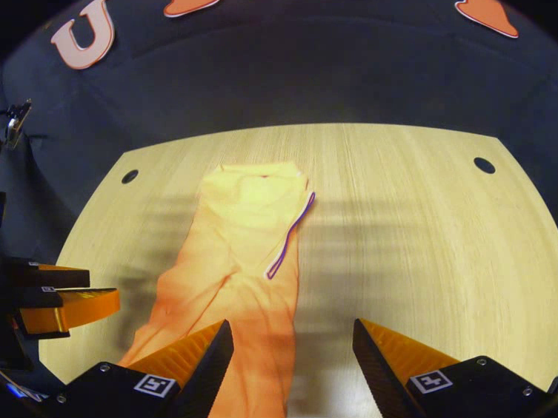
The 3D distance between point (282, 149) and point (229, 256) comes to 28.9 centimetres.
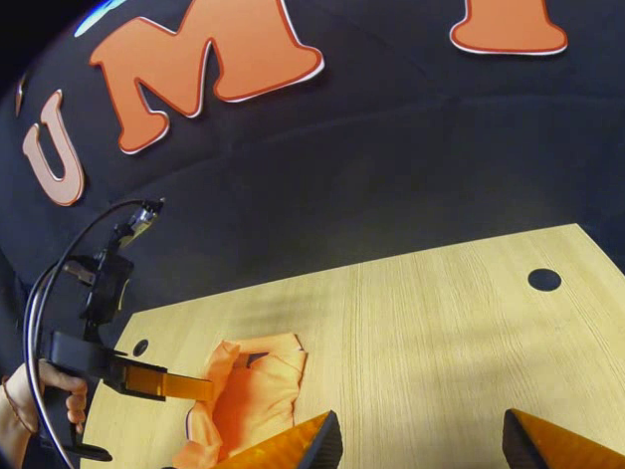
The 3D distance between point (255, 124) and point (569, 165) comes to 46.5 centimetres.
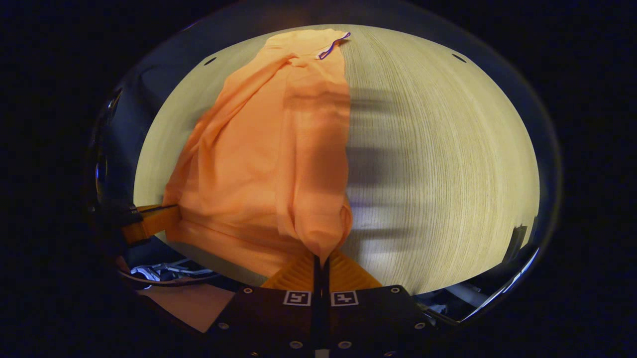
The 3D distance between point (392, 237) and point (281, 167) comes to 13.3 centimetres.
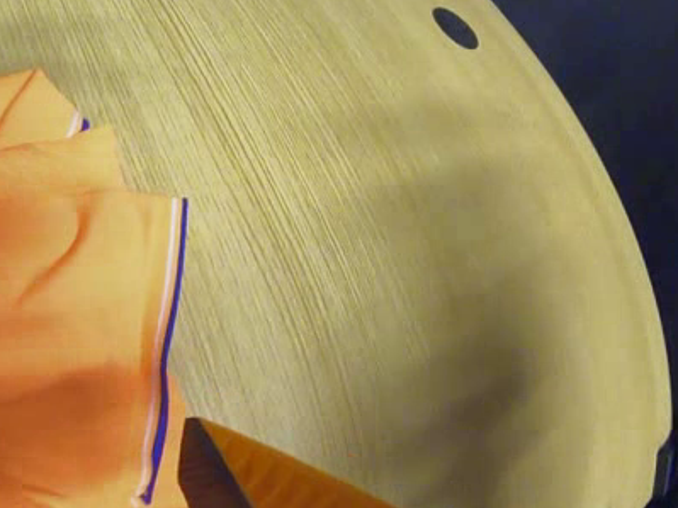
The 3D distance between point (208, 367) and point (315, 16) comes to 28.7 centimetres.
